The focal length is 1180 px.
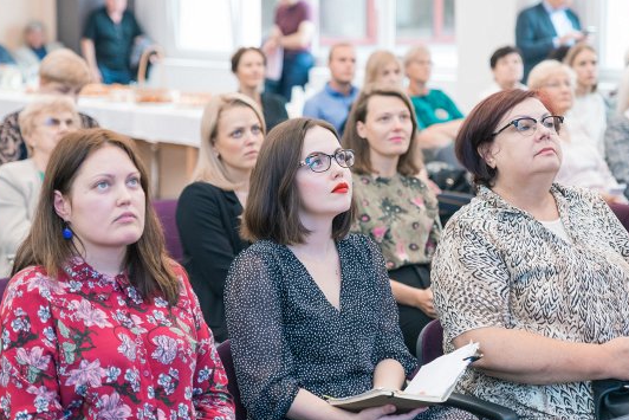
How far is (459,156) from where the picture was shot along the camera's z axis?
2.98m

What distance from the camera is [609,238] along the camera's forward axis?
2957 millimetres

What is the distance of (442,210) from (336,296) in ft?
8.68

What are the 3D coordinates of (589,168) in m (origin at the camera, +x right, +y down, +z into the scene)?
(1.31, -0.20, 5.62)

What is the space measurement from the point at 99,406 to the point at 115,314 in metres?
0.18

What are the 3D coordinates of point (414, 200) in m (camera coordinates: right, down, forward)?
(0.33, -0.03, 3.89)

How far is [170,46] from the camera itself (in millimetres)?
12819

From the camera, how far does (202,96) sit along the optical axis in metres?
8.62

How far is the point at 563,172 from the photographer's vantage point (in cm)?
558

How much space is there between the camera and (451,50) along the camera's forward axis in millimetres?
10719

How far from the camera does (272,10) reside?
12.0 metres

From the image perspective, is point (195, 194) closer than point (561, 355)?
No

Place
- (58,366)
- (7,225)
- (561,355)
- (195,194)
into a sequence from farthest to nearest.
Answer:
1. (7,225)
2. (195,194)
3. (561,355)
4. (58,366)

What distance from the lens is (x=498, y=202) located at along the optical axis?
284 cm

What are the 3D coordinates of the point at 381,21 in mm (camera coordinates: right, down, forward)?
(609, -1715, 10730)

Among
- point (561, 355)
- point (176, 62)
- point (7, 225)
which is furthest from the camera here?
point (176, 62)

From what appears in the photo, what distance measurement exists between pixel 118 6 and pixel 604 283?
10.4 metres

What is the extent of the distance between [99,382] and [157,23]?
1104 cm

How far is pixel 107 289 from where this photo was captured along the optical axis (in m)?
2.33

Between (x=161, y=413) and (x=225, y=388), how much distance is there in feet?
0.74

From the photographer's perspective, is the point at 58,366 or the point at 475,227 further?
the point at 475,227

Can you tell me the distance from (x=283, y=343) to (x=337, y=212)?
34 cm

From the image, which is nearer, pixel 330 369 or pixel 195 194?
pixel 330 369
